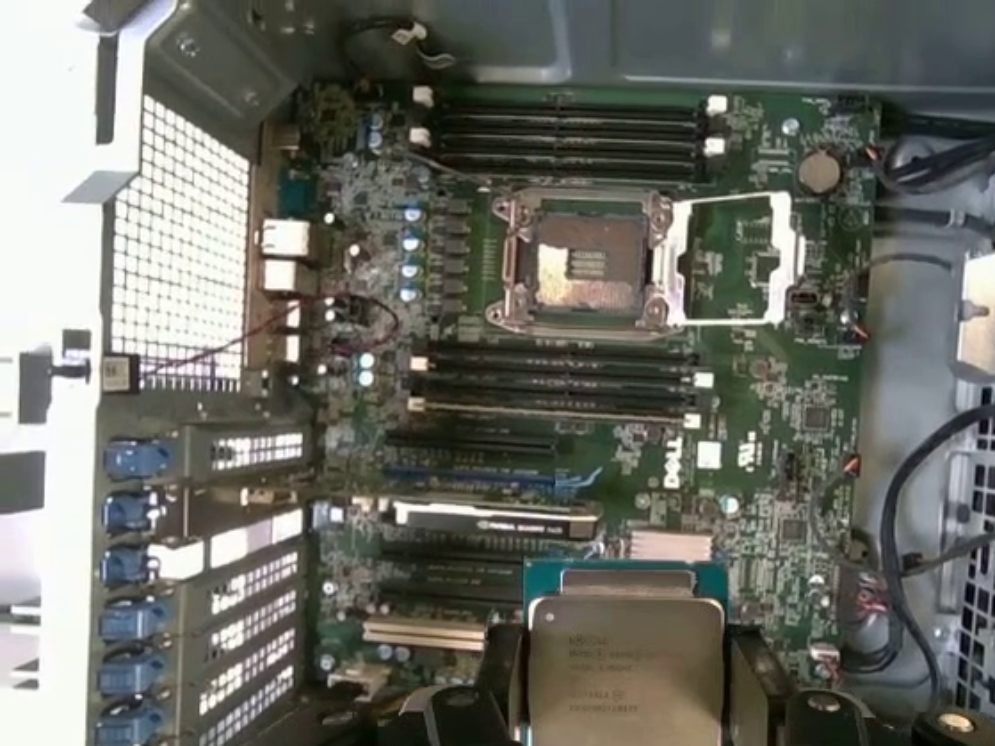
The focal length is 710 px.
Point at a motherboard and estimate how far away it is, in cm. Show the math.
Location: (588, 333)
Edges: (302, 386), (858, 393)
Size in the image = sqrt((858 - 302)**2 + (393 - 386)**2) = 556 px
Actual size ~ 29.2 cm
Depth = focal length * actual size / size in the image = 710 * 29.2 / 556 = 37.3 cm
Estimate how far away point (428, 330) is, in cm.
37.2
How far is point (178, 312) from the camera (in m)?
0.289
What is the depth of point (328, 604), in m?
0.381
